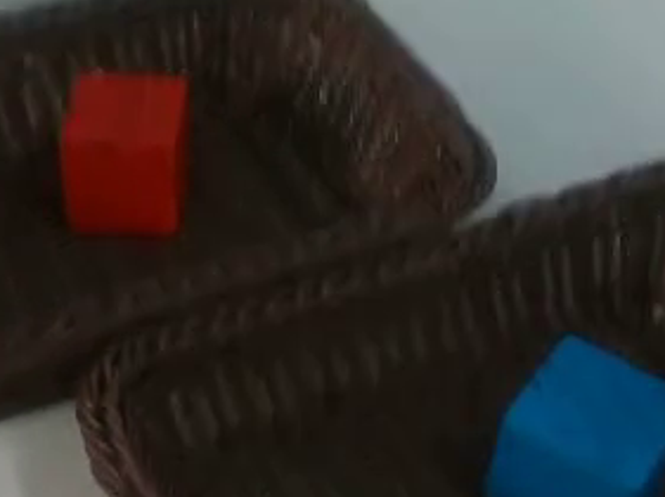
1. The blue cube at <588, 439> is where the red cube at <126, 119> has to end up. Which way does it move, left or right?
right
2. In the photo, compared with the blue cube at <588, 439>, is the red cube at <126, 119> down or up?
up
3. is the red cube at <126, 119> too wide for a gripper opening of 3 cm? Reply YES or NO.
YES
